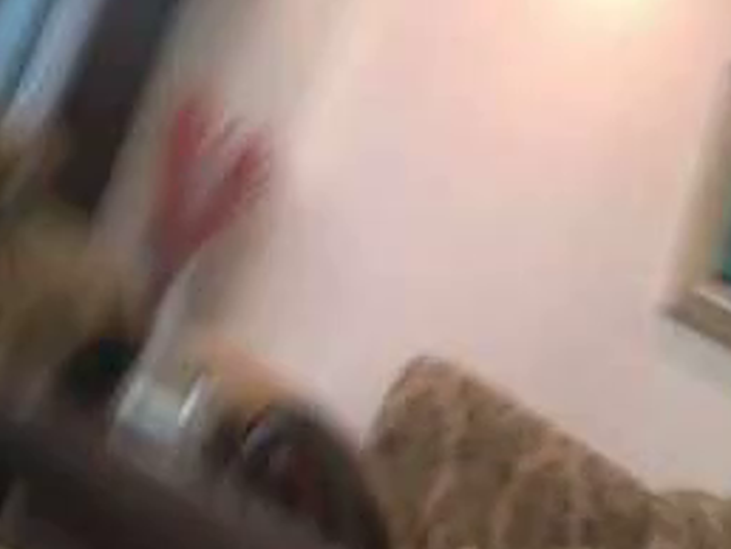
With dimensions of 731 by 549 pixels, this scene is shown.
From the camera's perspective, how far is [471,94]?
287.5 centimetres

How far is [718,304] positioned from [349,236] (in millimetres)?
1101

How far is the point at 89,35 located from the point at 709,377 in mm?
1932

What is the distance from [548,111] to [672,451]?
855 mm

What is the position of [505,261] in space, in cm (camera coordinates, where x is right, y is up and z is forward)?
(42.5, 2.7, 273.5)

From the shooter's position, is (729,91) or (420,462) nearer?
(420,462)

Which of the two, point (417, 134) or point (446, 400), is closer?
point (446, 400)

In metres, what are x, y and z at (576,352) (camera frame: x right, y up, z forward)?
(0.619, -0.171, 2.647)

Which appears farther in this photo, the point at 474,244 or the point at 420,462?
the point at 474,244

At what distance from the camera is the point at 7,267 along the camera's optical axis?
1446 millimetres

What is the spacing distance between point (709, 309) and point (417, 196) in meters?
0.900

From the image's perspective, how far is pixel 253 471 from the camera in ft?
5.895

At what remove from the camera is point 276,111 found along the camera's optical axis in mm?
2972

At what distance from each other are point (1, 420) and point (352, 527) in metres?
1.186

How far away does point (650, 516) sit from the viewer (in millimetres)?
2281

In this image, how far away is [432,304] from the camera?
107.55 inches

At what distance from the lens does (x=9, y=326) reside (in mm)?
1404

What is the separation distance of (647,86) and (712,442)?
0.839 meters

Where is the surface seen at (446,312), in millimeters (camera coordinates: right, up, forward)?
(246, -87, 2720)

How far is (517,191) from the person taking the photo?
2.780 metres

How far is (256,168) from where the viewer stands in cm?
291.0
